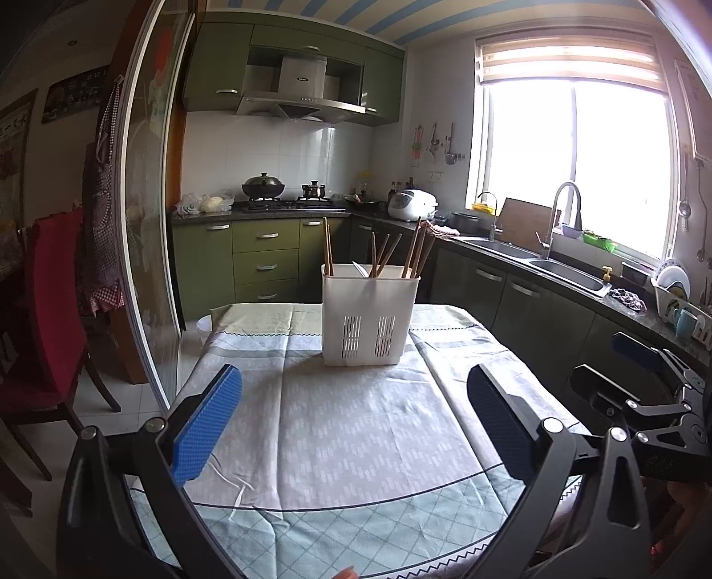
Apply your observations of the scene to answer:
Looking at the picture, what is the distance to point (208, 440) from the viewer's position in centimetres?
7.8

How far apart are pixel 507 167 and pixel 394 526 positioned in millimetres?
1949

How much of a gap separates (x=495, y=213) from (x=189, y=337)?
2190 millimetres

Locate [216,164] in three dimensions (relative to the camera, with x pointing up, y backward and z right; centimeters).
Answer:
(101.6, -180.8, -109.3)

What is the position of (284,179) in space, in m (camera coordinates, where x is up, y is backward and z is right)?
(0.957, -2.137, -0.591)

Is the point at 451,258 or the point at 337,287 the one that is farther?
the point at 451,258

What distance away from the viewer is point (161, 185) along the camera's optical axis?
1125 mm

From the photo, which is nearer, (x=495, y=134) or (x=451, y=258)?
(x=451, y=258)

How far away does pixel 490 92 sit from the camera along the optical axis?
55.60 inches

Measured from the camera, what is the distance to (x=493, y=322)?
41.37 inches

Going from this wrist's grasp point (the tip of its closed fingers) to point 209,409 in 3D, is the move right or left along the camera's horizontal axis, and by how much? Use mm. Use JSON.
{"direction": "left", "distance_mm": 52}

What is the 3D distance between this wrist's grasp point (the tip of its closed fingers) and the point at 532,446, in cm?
9.0

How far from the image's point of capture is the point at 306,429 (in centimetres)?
31.1

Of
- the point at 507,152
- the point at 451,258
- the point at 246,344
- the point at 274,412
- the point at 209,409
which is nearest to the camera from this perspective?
the point at 209,409

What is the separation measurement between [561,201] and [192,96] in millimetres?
2394

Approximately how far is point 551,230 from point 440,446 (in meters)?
1.296

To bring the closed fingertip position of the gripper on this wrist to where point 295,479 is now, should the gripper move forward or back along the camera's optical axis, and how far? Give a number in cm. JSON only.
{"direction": "forward", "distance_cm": 11.0}

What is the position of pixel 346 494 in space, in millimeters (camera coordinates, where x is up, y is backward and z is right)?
(-210, -229, -7)

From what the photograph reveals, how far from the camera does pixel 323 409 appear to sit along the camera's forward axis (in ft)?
1.141

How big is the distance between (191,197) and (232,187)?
43.8cm

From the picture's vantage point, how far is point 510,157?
4.766 feet

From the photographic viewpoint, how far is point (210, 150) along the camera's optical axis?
174.6cm

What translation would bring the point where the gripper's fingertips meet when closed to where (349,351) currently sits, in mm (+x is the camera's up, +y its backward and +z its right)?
(-59, -300, -6)

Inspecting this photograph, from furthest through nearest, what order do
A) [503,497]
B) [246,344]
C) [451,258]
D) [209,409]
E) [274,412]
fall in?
[451,258] > [246,344] > [274,412] > [503,497] > [209,409]

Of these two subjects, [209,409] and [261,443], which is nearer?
[209,409]

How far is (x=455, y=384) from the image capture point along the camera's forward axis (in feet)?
1.342

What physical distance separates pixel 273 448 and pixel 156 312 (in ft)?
3.535
